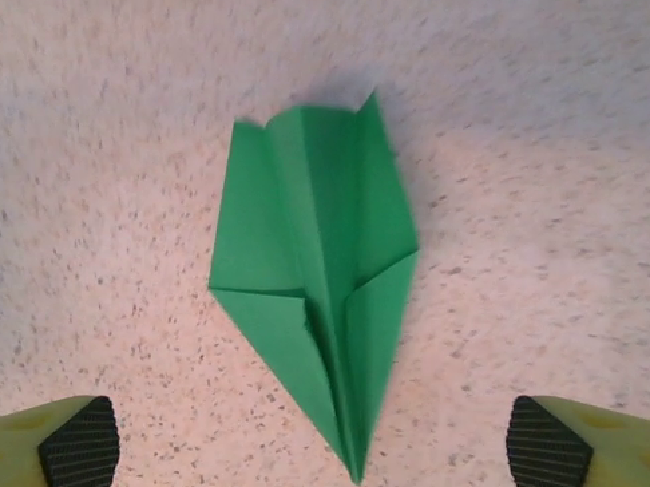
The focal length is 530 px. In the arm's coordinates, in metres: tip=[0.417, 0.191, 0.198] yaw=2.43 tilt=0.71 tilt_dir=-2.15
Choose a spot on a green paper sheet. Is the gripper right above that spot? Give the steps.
Green paper sheet: at (316, 250)
Going straight down, the gripper lands at: (350, 380)
Error right in the image ≈ -0.015 m
Error up in the image ≈ 0.063 m
Image right, in the arm's axes = (cos(yaw), sin(yaw)) = (cos(2.43), sin(2.43)) = (-0.757, 0.653)
Image up, in the arm's axes = (-sin(yaw), cos(yaw)) = (-0.653, -0.757)
Move = error right · image right + error up · image up = -0.015 · (-0.757, 0.653) + 0.063 · (-0.653, -0.757) = (-0.030, -0.057) m
New position = tip + move = (0.417, 0.191) + (-0.030, -0.057) = (0.387, 0.134) m
Length of the move = √((-0.030)² + (-0.057)²) = 0.064 m
Lined up (within 0.02 m)? 0.064 ≥ 0.02, so no
